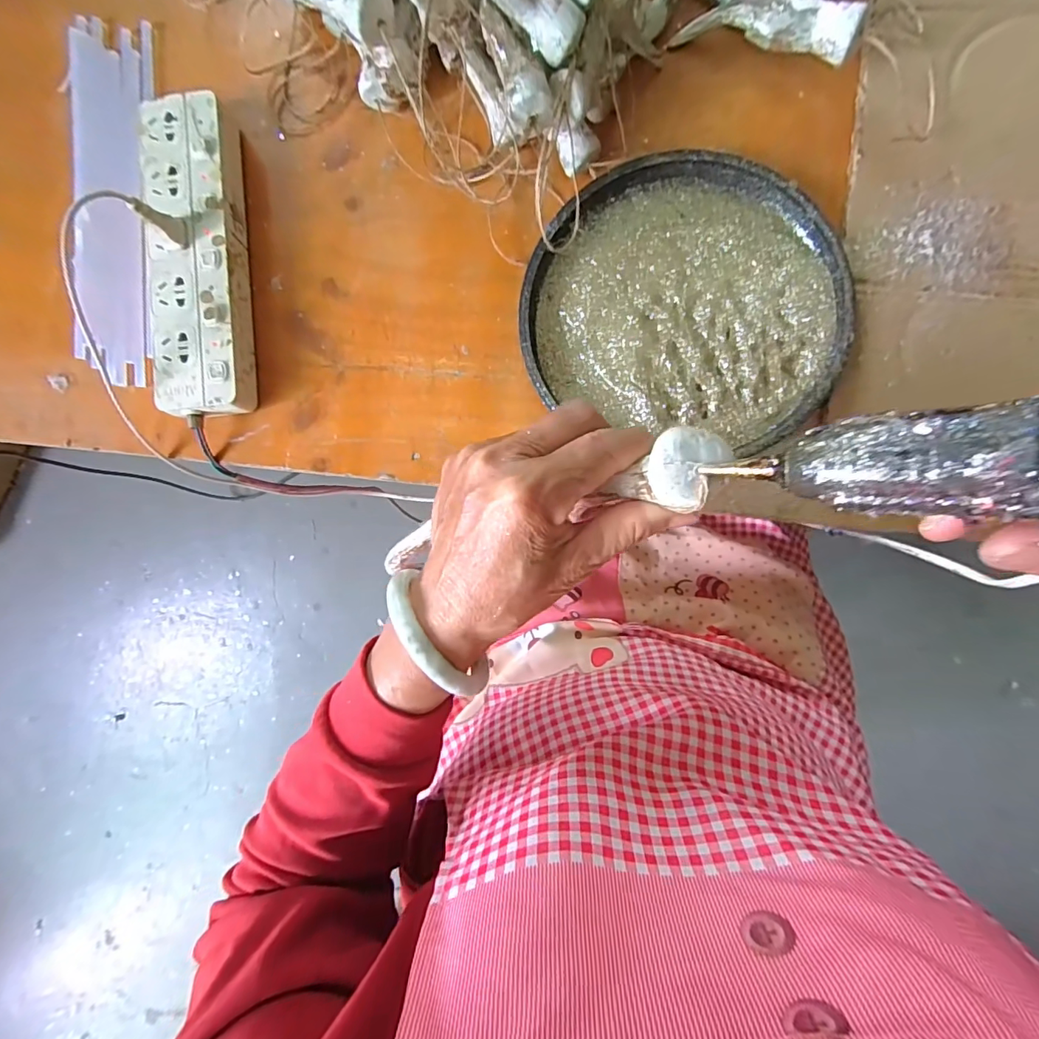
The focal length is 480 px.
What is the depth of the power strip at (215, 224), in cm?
38.8
